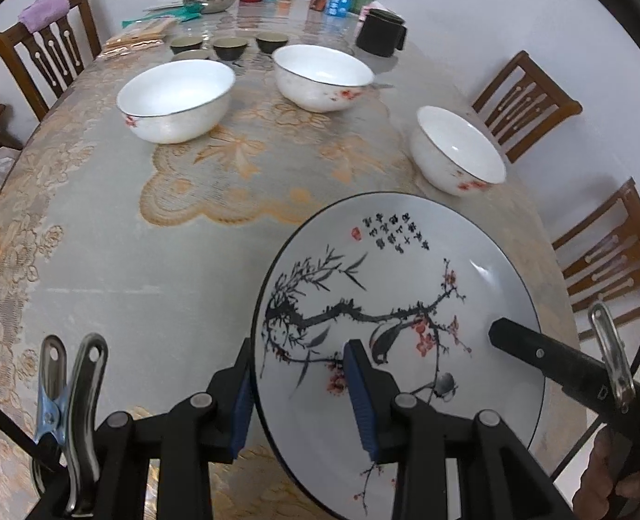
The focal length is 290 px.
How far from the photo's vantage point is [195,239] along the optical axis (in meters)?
0.22

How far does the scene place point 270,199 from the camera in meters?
0.26

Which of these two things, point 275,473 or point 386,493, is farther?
point 275,473

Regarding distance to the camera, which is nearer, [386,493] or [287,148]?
[386,493]

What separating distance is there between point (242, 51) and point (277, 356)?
467 millimetres

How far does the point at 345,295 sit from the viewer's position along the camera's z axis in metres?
0.14

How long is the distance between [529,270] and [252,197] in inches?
14.09

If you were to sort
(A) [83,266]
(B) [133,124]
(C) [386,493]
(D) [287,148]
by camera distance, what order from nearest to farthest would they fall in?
(C) [386,493] < (A) [83,266] < (B) [133,124] < (D) [287,148]

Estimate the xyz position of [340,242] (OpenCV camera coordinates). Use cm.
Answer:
(1.1, -0.9, 14.4)

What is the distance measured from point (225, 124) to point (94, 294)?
9.07 inches

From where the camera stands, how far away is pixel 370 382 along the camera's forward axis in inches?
3.44

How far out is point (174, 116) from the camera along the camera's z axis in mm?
201

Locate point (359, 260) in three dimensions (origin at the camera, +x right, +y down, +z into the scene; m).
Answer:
(0.021, 0.000, 0.150)

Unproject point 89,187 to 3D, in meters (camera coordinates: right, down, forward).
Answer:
(-0.238, -0.080, 0.216)

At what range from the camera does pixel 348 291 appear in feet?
0.47

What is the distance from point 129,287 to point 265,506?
19.7cm

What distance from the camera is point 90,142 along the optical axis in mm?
241

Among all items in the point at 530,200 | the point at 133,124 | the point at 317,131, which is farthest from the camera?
the point at 530,200

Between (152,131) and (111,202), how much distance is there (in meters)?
0.08

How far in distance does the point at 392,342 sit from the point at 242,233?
153 mm

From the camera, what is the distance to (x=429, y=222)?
0.16 meters

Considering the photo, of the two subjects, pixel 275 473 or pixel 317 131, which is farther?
pixel 317 131

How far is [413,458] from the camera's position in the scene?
0.05 metres
